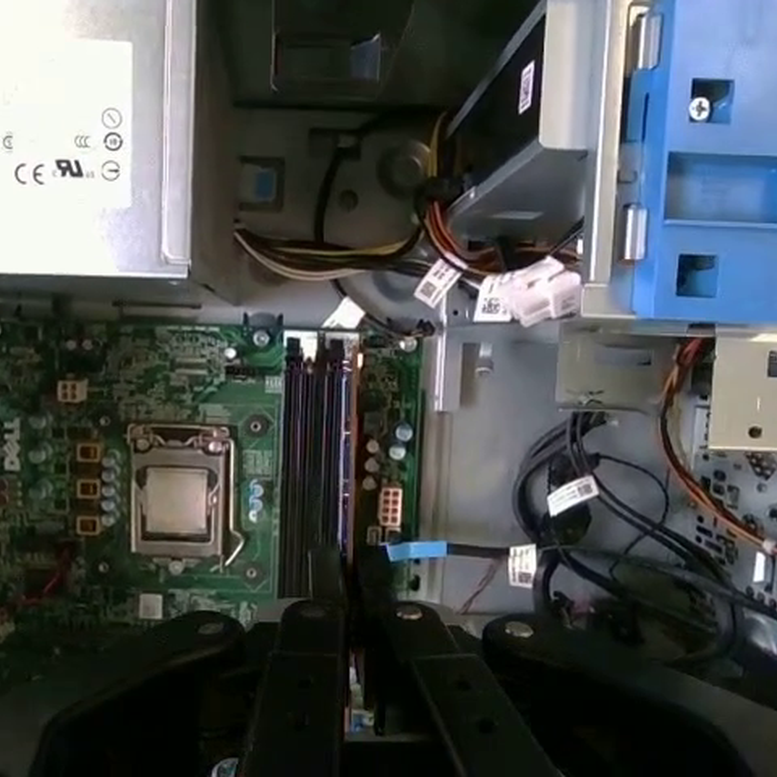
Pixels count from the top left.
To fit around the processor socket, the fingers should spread 49 millimeters.
